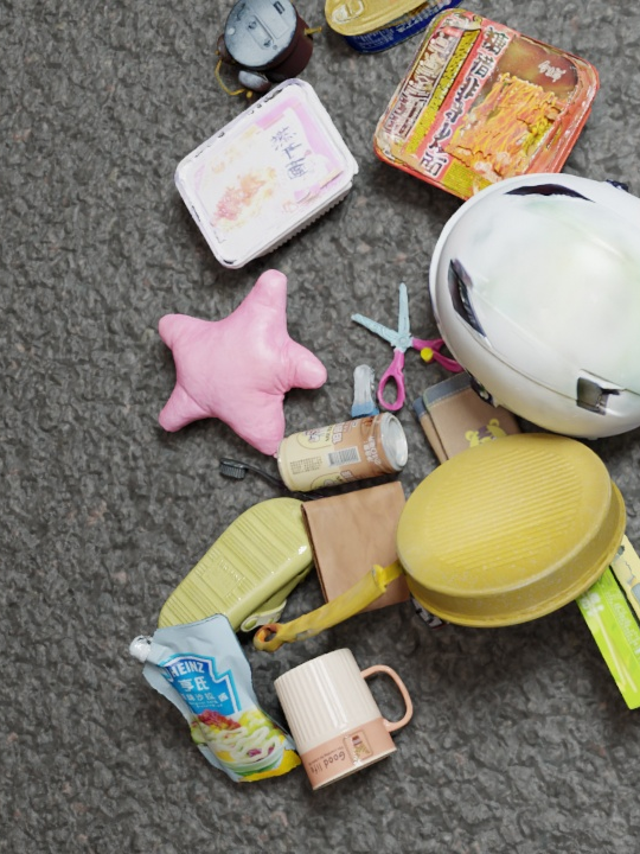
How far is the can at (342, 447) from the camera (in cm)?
105.7
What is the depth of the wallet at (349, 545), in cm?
103.3
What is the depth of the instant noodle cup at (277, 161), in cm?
111.2
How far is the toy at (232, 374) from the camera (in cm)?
109.5
